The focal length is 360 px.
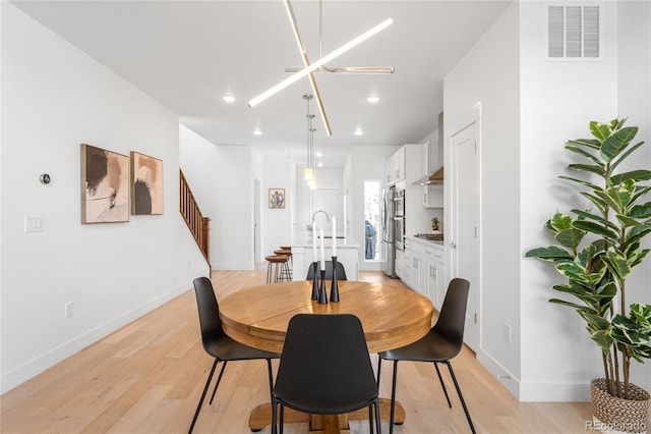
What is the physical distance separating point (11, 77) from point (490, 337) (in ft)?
13.4

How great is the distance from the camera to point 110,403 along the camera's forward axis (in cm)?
235

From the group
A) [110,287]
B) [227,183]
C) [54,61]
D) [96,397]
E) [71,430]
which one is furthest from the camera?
[227,183]

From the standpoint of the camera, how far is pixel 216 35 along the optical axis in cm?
301

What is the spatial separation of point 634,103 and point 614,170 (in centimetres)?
42

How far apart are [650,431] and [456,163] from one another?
2419mm

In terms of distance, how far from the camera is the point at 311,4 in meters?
2.56

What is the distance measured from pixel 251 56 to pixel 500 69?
217cm

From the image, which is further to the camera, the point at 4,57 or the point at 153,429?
the point at 4,57

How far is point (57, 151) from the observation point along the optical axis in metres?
3.06

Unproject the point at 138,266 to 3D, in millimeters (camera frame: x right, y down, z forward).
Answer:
(-2221, 587, 4305)

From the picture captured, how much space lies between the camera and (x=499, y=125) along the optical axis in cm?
268

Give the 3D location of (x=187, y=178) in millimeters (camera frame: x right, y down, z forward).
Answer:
(-3060, -847, 8031)

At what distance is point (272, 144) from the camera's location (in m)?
7.82

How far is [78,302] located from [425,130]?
221 inches

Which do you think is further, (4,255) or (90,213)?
(90,213)

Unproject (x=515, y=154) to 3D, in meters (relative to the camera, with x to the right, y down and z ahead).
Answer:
(1.30, -0.43, 2.47)

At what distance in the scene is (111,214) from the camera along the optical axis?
376 centimetres

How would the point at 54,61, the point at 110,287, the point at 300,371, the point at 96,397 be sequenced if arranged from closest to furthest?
the point at 300,371 < the point at 96,397 < the point at 54,61 < the point at 110,287

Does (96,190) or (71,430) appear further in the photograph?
(96,190)

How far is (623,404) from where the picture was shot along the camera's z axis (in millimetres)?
1955

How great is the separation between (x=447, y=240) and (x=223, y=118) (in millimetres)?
3877

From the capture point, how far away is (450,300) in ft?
7.16
